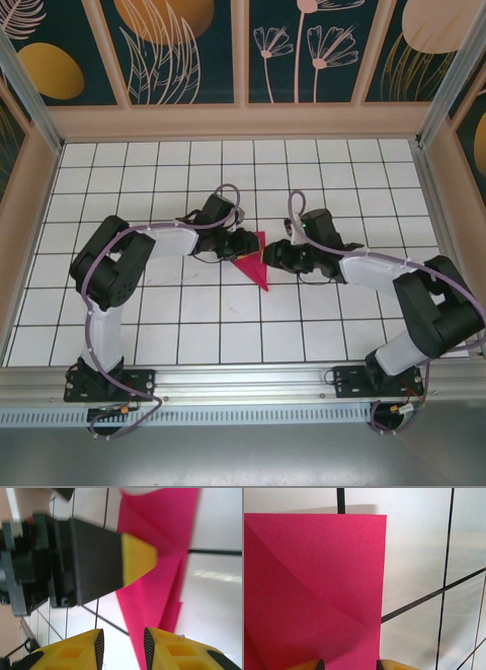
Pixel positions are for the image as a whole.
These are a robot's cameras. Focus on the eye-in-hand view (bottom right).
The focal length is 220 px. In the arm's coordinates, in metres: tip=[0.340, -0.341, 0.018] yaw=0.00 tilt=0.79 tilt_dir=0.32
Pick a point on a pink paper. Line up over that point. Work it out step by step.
Pink paper: at (309, 594)
Spot straight below the gripper: (339, 662)
Gap right in the picture ~ -0.014 m
Gap up in the picture ~ 0.035 m
Picture right, in the arm's axes = (cos(yaw), sin(yaw)) = (cos(0.00), sin(0.00)) = (1.000, 0.000)
Picture up, in the arm's axes = (-sin(yaw), cos(yaw)) = (0.000, 1.000)
Move = gap right * picture right + gap up * picture up = -0.014 * (1.000, 0.000) + 0.035 * (0.000, 1.000) = (-0.014, 0.035) m
Target = tip + move = (0.340, -0.341) + (-0.014, 0.035) = (0.326, -0.306) m
Distance to move = sqrt((-0.014)**2 + 0.035**2) = 0.038 m
Lined up before the move (within 0.02 m)? 0.038 >= 0.02, so no
